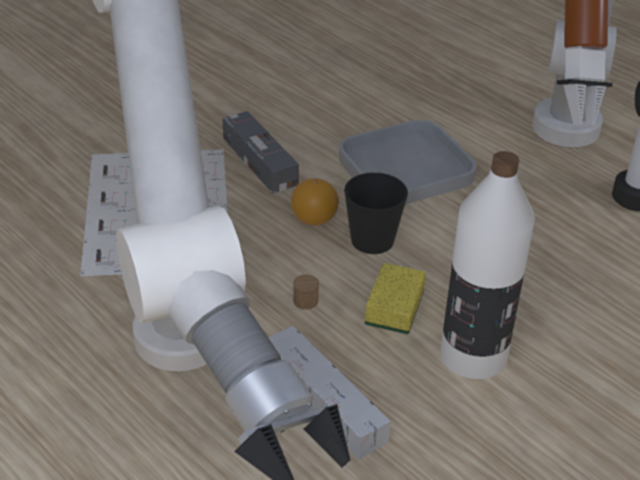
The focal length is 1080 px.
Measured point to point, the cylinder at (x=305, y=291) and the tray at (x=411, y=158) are 1.3 feet apart.
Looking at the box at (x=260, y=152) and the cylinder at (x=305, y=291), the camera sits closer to the cylinder.
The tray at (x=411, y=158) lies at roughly 5.7 feet from the camera.
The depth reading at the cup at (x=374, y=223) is 5.0 feet.
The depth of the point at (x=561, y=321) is 4.8 feet.
